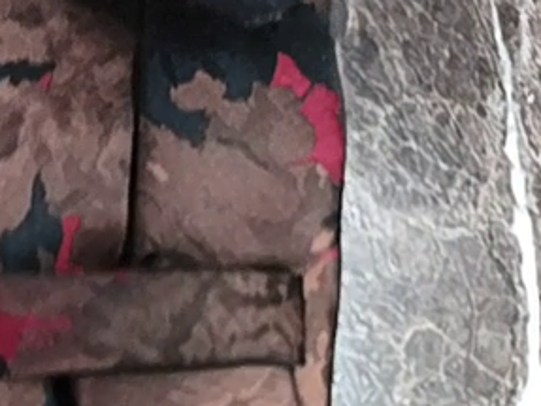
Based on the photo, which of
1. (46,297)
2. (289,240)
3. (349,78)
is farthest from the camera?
(349,78)

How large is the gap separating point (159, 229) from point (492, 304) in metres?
0.074

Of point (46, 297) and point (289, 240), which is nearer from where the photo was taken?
point (46, 297)

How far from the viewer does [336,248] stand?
111 millimetres

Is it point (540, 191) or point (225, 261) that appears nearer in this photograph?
point (225, 261)

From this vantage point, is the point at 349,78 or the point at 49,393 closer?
the point at 49,393

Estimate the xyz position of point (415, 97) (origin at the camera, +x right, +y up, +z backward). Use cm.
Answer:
(3.0, 2.3, -13.4)

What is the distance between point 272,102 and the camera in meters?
0.108

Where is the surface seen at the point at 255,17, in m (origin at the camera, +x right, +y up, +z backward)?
(-0.002, 0.028, -0.096)

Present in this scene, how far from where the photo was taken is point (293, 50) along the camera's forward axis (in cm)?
11.2

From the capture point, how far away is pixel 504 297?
13.1 cm

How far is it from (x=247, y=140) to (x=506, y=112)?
72 millimetres

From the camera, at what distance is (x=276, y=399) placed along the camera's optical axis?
0.090 meters

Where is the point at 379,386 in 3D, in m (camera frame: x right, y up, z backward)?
(0.020, -0.033, -0.114)

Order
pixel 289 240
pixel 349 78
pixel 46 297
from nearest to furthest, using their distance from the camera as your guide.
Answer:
1. pixel 46 297
2. pixel 289 240
3. pixel 349 78

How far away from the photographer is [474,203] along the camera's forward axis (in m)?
0.134

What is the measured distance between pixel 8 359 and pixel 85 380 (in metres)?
0.011

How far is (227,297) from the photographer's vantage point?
9.0 centimetres

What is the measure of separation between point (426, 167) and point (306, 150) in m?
0.034

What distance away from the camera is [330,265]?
10.9 cm

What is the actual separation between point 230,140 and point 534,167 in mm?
80

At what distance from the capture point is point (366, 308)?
4.60 inches

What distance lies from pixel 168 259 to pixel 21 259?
2.1 cm
